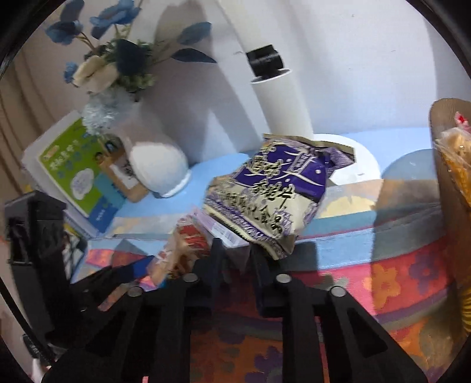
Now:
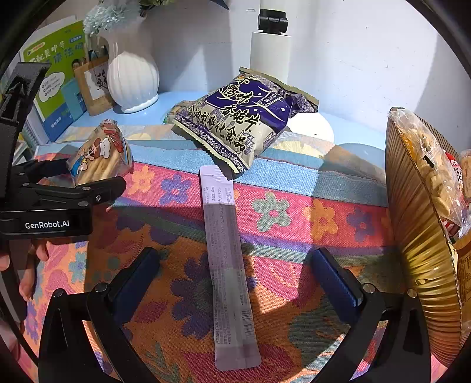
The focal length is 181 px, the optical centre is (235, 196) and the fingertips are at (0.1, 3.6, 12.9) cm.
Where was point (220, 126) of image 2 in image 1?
[252, 207]
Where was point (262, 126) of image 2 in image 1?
[298, 198]
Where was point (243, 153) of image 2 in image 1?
[281, 235]
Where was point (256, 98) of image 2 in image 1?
[285, 166]
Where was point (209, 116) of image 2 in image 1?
[239, 198]
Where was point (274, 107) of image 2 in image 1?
[308, 172]
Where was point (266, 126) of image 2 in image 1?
[302, 198]
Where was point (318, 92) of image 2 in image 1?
[345, 111]
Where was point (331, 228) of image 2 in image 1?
[394, 290]
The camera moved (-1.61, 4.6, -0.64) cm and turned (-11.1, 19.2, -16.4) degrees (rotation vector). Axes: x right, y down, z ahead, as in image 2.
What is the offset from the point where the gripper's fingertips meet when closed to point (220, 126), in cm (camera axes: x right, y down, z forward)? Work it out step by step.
Same point in image 1: (252, 207)
Lens distortion: too large to triangulate
Estimated depth: about 14.5 cm
Right of the camera: about -1.3 cm
Down from the camera: about -6.0 cm
From the fingertips = (right, down, depth) - fingertips = (-1.3, -6.0, 14.5) - (0.1, 3.6, 12.9) = (-1.4, -9.6, 1.6) cm
Between the fingers? no
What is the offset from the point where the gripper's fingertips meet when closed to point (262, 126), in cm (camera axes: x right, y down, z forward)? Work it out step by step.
Same point in image 1: (298, 198)
Lens distortion: too large to triangulate
Estimated depth: about 13.4 cm
Right of the camera: about 2.1 cm
Down from the camera: about -5.6 cm
From the fingertips = (right, down, depth) - fingertips = (2.1, -5.6, 13.4) - (0.1, 3.6, 12.9) = (2.0, -9.2, 0.5) cm
Between the fingers? no
